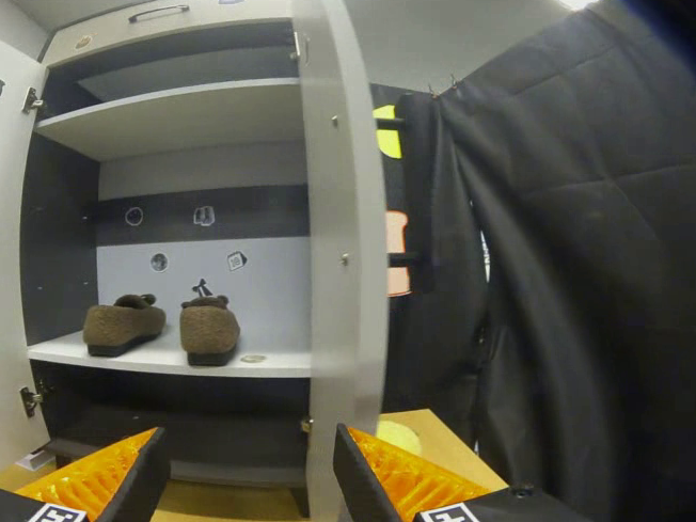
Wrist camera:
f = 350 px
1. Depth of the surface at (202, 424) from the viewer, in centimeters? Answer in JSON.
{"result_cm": 50.4}
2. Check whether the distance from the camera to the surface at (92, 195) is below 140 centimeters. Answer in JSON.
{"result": true}
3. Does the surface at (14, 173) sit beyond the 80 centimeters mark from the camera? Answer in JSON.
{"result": false}
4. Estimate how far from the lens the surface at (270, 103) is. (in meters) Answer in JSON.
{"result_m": 0.502}
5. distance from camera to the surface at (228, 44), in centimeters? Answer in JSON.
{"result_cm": 47.3}
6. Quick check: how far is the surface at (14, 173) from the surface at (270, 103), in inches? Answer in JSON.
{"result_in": 17.4}
